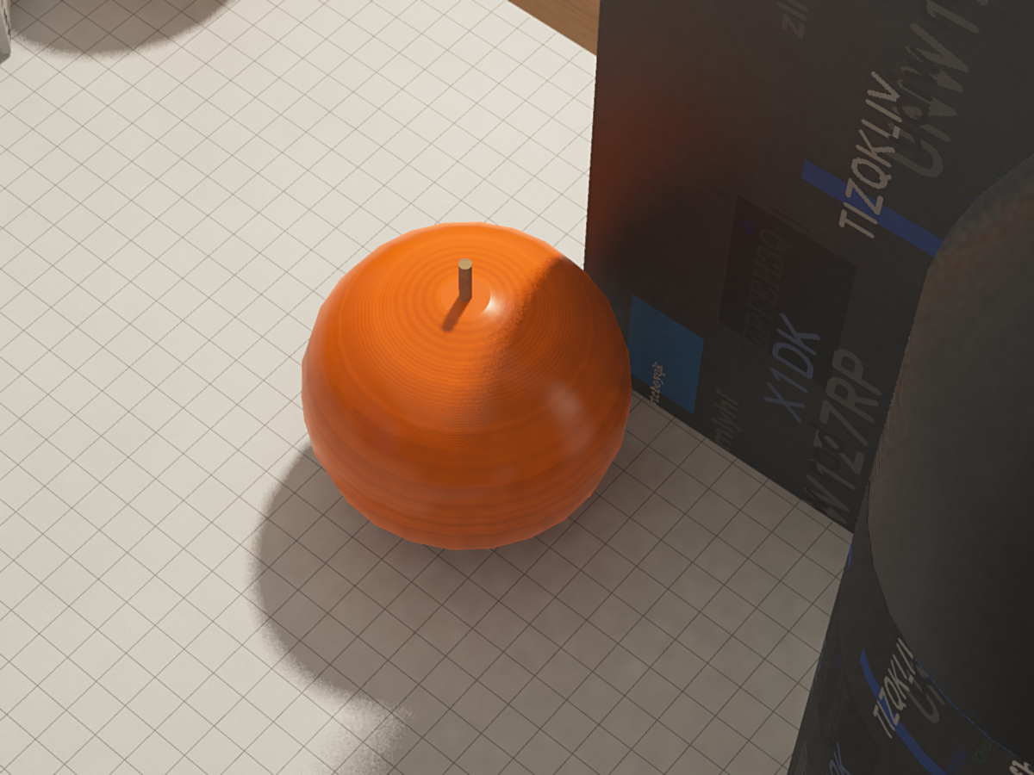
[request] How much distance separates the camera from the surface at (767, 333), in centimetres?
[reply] 42.2 centimeters
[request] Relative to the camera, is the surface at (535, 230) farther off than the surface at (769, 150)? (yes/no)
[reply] yes
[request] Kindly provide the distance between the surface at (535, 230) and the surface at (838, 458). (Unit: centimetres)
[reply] 9.7 centimeters
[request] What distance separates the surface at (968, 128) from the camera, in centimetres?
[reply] 34.6 centimeters
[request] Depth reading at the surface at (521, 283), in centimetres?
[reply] 41.4 centimeters
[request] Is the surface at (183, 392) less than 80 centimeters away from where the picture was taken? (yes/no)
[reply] yes
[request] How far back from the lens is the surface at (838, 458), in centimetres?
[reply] 43.6 centimeters
